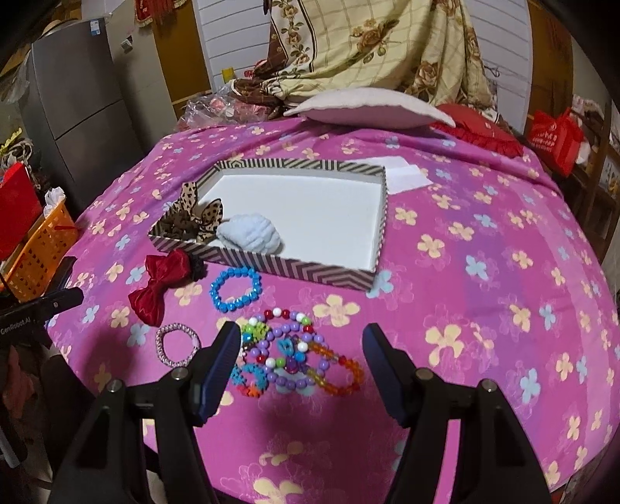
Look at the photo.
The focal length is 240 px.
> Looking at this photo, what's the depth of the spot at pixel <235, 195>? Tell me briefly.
The spot at pixel <235, 195> appears at a camera distance of 40.1 cm.
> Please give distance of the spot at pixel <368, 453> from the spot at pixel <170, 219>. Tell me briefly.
The distance from the spot at pixel <368, 453> to the spot at pixel <170, 219> is 38.4 cm.
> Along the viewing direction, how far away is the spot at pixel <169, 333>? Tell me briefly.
The z-distance from the camera to the spot at pixel <169, 333> is 23.9 cm.
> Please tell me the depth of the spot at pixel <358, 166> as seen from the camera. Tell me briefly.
Looking through the camera, the spot at pixel <358, 166> is about 36.3 cm away.
